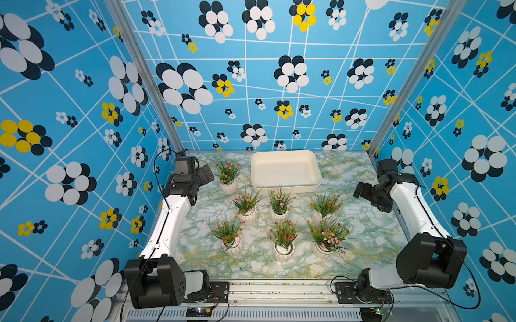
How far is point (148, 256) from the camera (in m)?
0.41
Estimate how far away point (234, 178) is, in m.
1.00
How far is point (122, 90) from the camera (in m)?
0.77
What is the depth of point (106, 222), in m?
0.69
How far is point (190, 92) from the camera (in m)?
0.97
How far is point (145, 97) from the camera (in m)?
0.90
